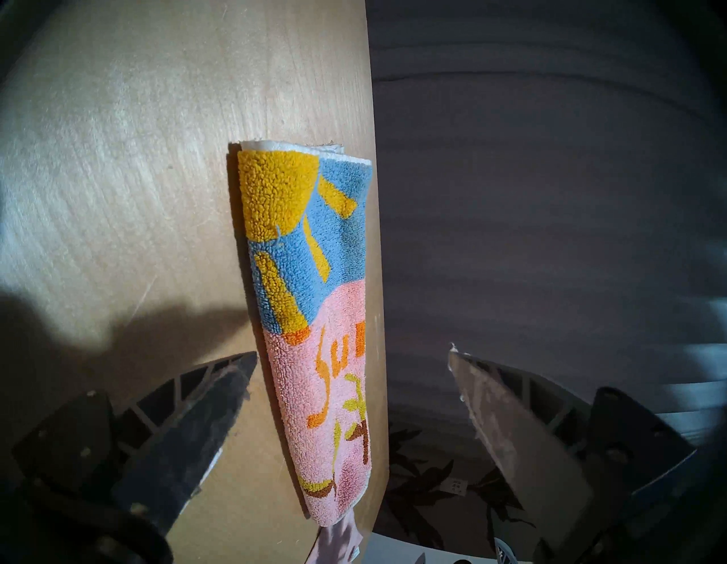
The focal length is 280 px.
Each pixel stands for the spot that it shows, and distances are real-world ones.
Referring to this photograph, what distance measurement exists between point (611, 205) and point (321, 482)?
0.998 m

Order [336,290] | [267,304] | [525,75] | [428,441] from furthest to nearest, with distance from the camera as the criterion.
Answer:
[428,441] → [525,75] → [336,290] → [267,304]

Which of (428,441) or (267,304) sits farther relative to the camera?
(428,441)

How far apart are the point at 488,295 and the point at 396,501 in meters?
1.095

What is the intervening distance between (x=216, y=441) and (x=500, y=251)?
0.964m

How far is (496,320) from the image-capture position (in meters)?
0.998

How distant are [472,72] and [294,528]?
988 millimetres

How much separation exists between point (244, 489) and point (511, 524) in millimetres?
1558

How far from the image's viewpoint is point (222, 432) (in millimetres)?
83

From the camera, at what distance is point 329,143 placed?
0.788 ft

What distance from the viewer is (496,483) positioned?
115.1cm

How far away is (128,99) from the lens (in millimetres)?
84

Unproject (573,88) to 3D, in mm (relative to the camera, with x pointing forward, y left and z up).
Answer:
(588, -569, 504)

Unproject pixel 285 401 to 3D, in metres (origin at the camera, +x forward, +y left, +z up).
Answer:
(0.188, 0.051, -0.085)

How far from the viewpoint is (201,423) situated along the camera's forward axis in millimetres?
72

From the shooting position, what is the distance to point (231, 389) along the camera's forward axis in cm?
9.0

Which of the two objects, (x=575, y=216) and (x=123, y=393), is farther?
(x=575, y=216)

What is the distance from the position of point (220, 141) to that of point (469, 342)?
1.124 metres

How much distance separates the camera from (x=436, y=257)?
3.165ft

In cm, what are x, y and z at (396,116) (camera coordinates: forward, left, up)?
(78.6, -11.5, 48.7)

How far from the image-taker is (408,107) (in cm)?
76.4

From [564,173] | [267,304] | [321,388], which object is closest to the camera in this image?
[267,304]

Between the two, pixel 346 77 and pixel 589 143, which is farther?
pixel 589 143
